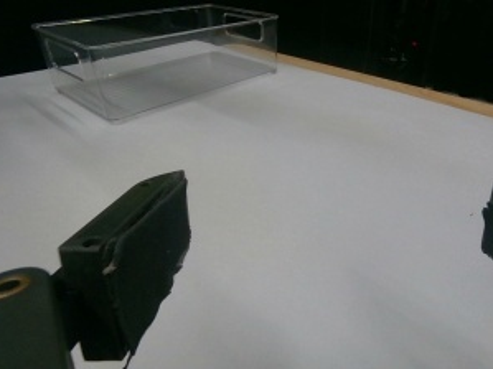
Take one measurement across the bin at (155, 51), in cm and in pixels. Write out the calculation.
True size ≈ 27.1 cm
Opposite edges: (52, 75), (275, 48)
Size in pixels = √((275 - 52)² + (75 - 48)²) = 225 px
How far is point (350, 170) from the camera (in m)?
0.302
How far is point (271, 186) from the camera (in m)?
0.281
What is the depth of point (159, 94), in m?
0.395
